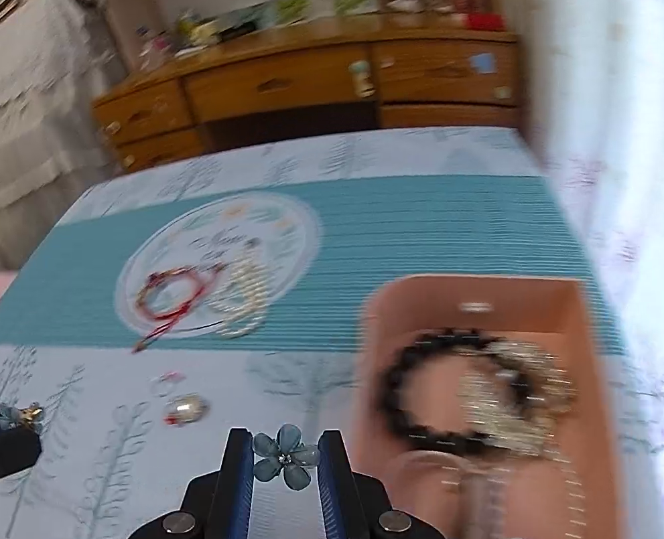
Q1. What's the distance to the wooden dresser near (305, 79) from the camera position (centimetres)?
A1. 93.5 cm.

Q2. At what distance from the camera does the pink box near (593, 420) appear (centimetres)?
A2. 17.5 cm.

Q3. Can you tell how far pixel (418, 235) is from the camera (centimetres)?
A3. 34.1 cm.

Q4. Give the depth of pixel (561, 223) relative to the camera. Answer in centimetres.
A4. 33.0 cm.

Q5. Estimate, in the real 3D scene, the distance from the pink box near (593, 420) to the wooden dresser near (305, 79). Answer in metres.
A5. 0.953 m.

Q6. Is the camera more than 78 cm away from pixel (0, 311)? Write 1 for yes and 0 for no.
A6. 0

